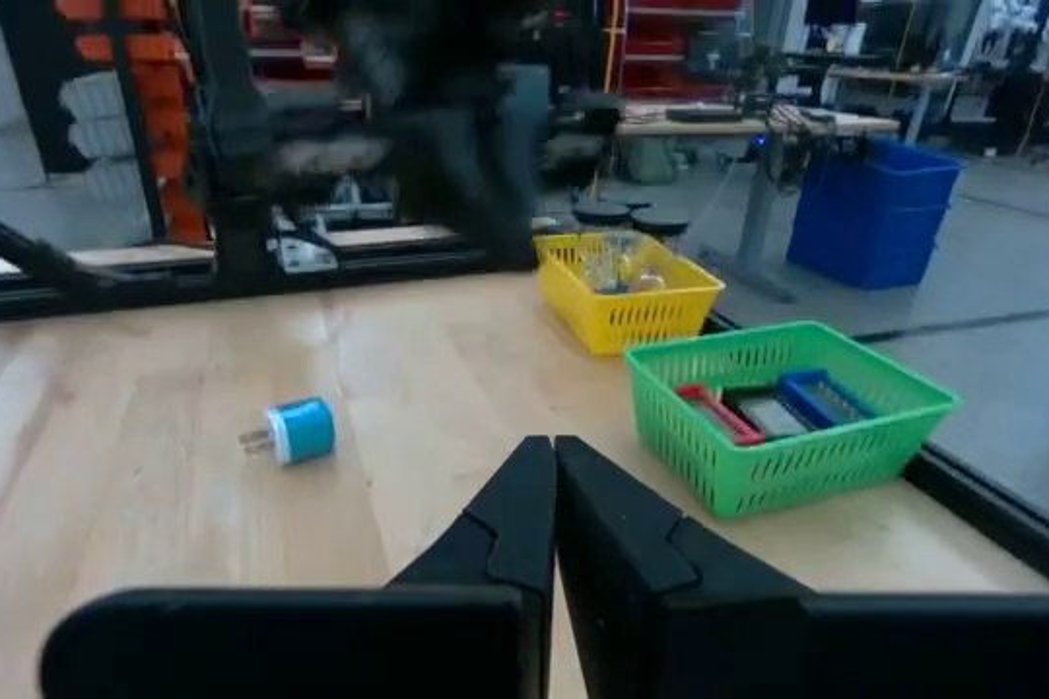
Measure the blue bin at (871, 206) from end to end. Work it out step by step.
True span ≈ 61.2 cm
Endpoints: (844, 283), (894, 142)
Span in the image = √((894 - 844)² + (283 - 142)²) = 150 px
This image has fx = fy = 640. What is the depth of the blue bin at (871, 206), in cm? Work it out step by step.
Distance = focal length · true span / span in the image = 640 · 61.2 / 150 = 261.1 cm
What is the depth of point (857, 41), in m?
4.34
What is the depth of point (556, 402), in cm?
43.7
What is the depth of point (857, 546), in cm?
31.8
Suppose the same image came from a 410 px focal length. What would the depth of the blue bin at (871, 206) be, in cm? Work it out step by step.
Distance = focal length · true span / span in the image = 410 · 61.2 / 150 = 167.3 cm
